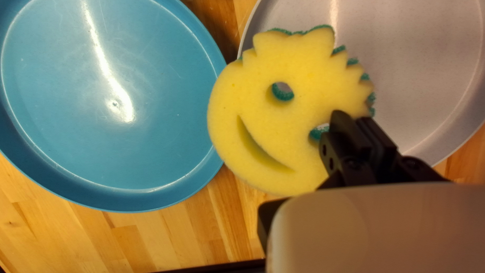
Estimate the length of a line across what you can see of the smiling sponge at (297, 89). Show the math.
Physical size: about 9.7 cm
Opposite edges: (238, 176), (334, 37)
Size in pixels = sqrt((334 - 238)^2 + (176 - 37)^2) = 169 px
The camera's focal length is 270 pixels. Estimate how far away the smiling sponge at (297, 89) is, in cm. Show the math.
Distance from the camera = focal length * physical size / size in pixels = 270 * 9.7 / 169 = 15.5 cm
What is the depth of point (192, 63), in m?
0.258
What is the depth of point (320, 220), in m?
0.070
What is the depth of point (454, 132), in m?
0.279
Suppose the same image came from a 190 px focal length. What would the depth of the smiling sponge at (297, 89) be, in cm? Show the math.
Distance from the camera = focal length * physical size / size in pixels = 190 * 9.7 / 169 = 10.9 cm
